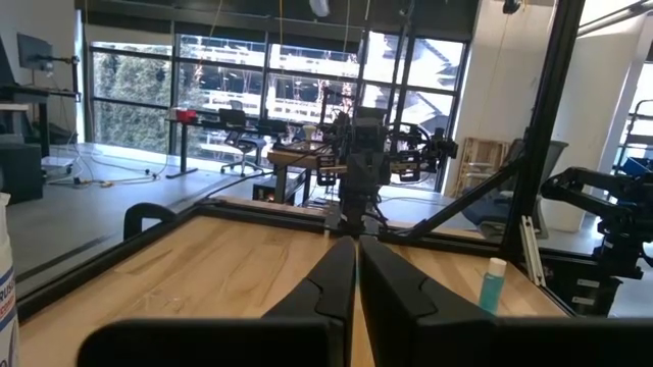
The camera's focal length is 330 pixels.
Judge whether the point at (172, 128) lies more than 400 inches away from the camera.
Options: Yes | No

No

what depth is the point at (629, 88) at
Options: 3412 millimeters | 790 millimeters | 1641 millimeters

3412 millimeters

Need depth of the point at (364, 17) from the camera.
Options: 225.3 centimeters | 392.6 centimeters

392.6 centimeters

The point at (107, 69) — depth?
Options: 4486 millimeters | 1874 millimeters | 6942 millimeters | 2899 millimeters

4486 millimeters

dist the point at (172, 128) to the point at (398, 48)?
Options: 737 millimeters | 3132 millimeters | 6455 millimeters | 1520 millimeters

3132 millimeters

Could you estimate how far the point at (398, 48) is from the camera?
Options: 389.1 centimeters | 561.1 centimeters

389.1 centimeters

